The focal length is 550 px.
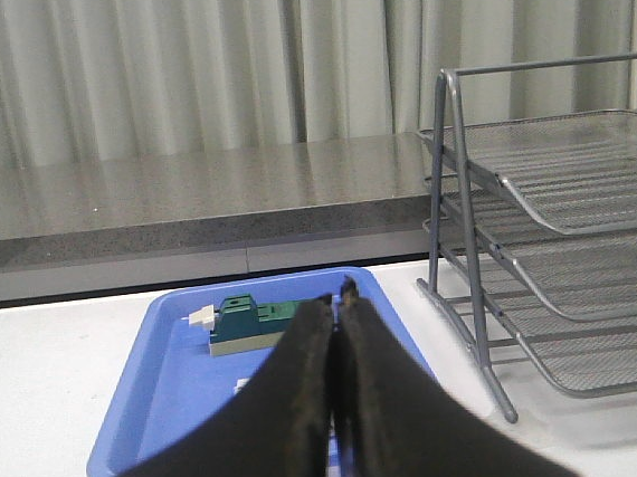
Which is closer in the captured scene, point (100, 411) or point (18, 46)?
point (100, 411)

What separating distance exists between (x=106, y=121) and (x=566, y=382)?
1164 millimetres

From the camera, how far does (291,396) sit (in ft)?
0.271

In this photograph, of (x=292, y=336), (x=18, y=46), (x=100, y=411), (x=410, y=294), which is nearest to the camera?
(x=292, y=336)

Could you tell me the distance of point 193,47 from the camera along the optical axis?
126.7cm

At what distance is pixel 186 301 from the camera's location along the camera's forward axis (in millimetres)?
663

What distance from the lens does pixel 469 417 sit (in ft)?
0.245

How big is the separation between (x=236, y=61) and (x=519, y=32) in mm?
671

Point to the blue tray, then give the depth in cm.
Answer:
[153, 390], 51.6 cm

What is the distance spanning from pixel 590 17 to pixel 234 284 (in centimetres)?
112.9

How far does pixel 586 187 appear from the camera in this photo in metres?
0.481

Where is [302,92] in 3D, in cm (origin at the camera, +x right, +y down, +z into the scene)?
(-3.9, -35.4, 130.9)

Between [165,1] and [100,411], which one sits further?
[165,1]

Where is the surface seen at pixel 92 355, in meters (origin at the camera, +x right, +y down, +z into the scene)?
(-0.243, 0.125, 0.608)

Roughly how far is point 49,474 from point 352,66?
3.448 ft

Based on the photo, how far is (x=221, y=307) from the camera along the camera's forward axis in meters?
0.572

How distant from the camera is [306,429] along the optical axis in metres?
0.075

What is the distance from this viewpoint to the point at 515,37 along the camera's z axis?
1265mm

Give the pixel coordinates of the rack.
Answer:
(577,223)
